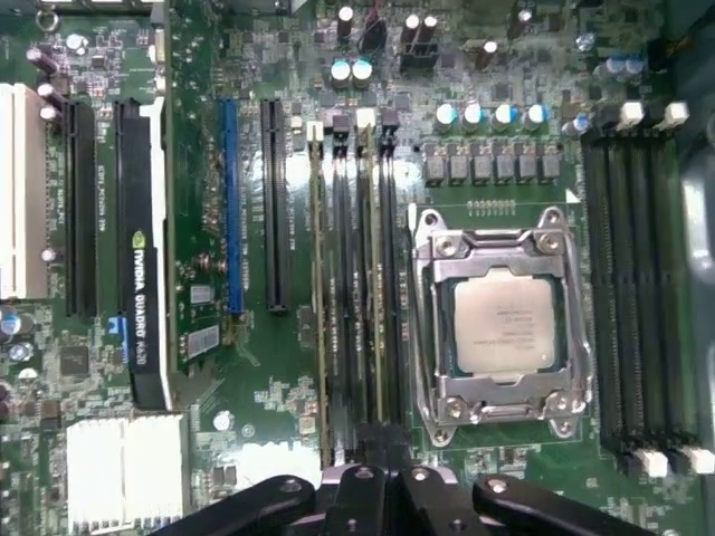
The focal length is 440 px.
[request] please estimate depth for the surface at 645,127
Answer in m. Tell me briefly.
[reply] From where the picture was taken, the surface at 645,127 is about 0.191 m away.
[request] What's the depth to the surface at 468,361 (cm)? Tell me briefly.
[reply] The camera sees the surface at 468,361 at a depth of 18.8 cm.
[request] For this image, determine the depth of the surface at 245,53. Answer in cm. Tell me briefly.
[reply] Seen from the camera, the surface at 245,53 lies at a depth of 19.6 cm.
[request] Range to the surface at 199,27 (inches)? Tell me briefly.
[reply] From the viewpoint of this photo, the surface at 199,27 is 5.9 in away.
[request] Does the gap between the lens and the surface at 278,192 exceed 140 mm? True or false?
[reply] true
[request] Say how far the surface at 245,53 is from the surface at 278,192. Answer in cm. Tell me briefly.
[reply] The distance separating the surface at 245,53 and the surface at 278,192 is roughly 6.6 cm.
